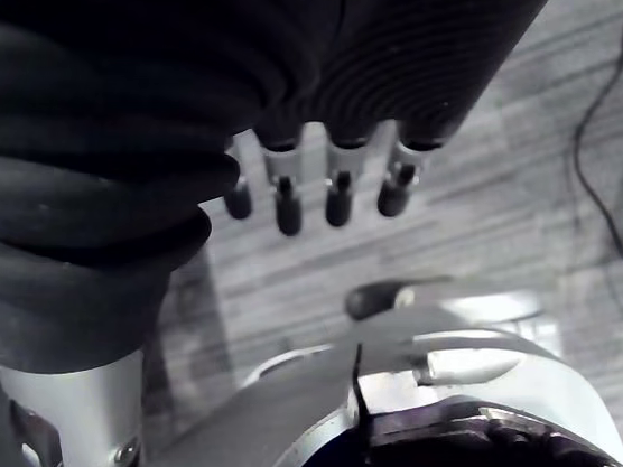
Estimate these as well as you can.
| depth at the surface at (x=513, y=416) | 4.6 inches |
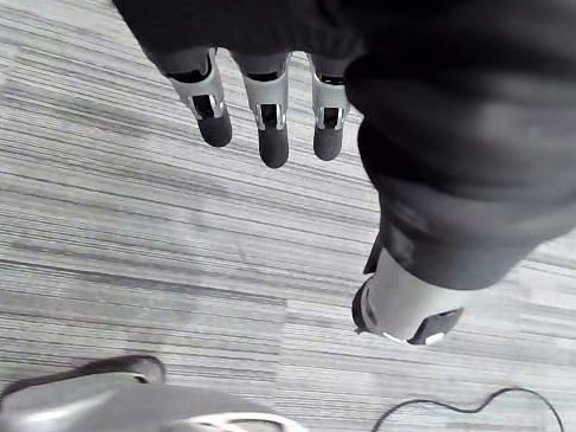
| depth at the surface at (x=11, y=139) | 19.3 inches |
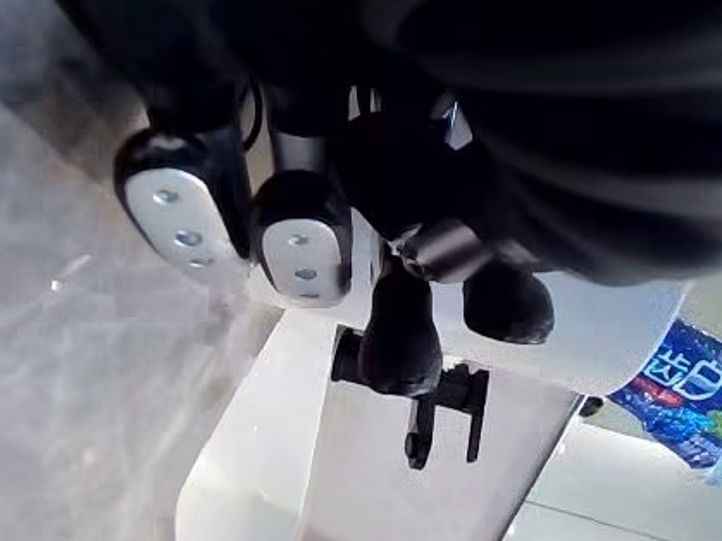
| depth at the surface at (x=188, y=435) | 6.9 inches |
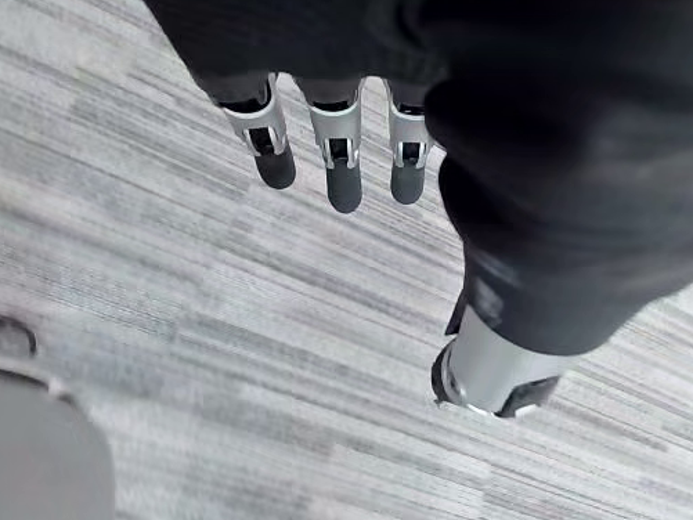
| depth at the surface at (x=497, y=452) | 23.0 inches |
